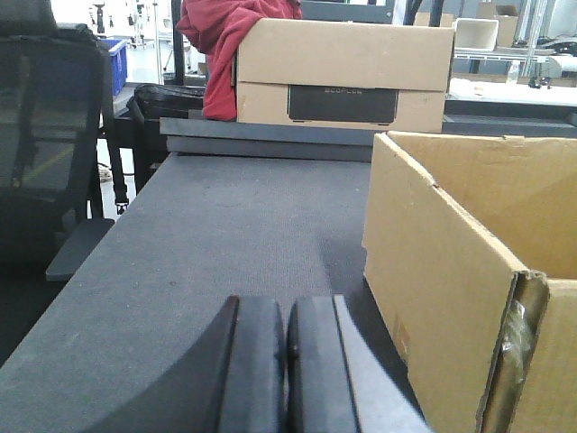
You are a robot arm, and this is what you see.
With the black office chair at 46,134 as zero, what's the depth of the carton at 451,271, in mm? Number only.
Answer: -699
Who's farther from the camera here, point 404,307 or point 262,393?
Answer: point 404,307
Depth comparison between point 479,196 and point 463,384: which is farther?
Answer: point 479,196
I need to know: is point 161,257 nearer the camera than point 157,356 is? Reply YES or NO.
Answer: NO.
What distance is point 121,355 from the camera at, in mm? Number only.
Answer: 439
